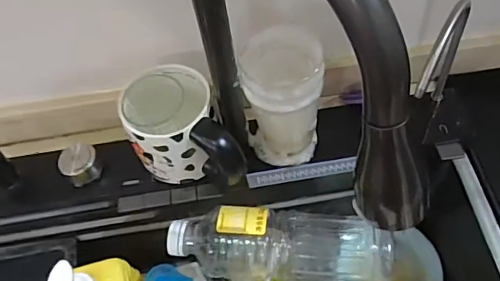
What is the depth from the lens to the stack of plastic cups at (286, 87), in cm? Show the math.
Opposite edges: (276, 26), (295, 164)
True size across the view ≈ 15.4 cm
Size in pixels = √((295 - 276)² + (164 - 26)²) = 139 px
Focal length ≈ 470 px
Depth = focal length × true size / size in pixels = 470 × 15.4 / 139 = 52.1 cm
